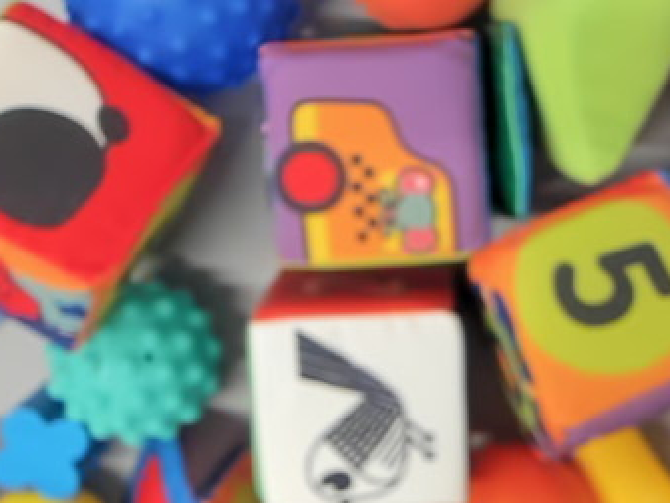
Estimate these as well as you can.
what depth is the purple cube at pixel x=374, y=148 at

Roughly 35.1cm from the viewpoint.

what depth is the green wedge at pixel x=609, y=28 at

Roughly 33.5cm from the viewpoint.

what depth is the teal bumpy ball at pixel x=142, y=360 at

Roughly 40.0cm from the viewpoint.

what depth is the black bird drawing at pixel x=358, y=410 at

Roughly 37.4cm from the viewpoint.

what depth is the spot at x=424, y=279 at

Roughly 40.8cm from the viewpoint.

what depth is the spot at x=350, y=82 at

Roughly 34.9cm from the viewpoint.

